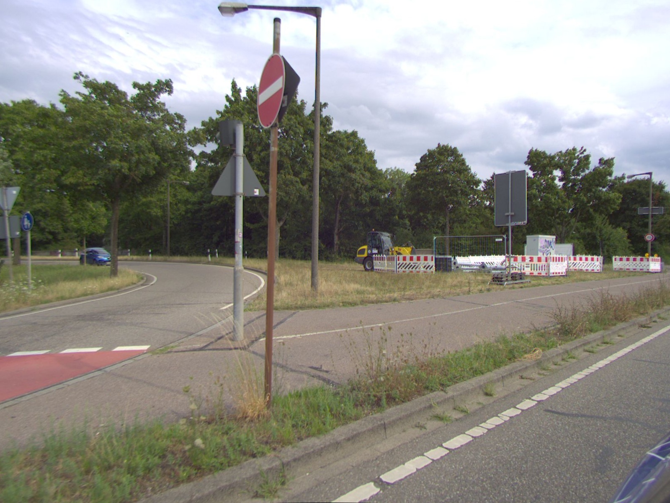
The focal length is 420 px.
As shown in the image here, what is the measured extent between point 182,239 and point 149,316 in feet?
159

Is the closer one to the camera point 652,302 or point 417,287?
point 652,302

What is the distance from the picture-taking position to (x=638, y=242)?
199 ft

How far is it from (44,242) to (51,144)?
60861 millimetres

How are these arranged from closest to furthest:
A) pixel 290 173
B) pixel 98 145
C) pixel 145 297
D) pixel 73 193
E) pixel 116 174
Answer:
pixel 145 297
pixel 98 145
pixel 116 174
pixel 73 193
pixel 290 173

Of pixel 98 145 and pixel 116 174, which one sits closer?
pixel 98 145

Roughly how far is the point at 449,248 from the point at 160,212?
1351 inches

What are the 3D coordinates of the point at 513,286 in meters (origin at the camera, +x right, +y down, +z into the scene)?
(6.05, 1.14, 14.29)

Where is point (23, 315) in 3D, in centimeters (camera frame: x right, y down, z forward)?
(-756, 149, 996)

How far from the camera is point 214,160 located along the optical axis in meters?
32.7

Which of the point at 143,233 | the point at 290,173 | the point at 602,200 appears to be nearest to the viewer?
the point at 290,173

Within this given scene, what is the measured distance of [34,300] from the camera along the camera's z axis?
11.6 meters

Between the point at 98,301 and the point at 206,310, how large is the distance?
198 inches

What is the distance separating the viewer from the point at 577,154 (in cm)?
4079

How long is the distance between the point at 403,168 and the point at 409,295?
52691 millimetres

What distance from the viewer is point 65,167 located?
721 inches

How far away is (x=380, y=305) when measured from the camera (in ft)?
32.4

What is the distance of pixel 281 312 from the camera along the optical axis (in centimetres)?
901

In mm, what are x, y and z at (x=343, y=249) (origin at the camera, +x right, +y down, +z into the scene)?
(921, -198, 45746)

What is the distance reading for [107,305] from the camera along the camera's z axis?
36.2ft

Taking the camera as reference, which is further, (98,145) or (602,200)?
(602,200)

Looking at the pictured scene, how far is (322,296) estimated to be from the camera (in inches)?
423

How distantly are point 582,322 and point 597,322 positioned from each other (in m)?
1.47
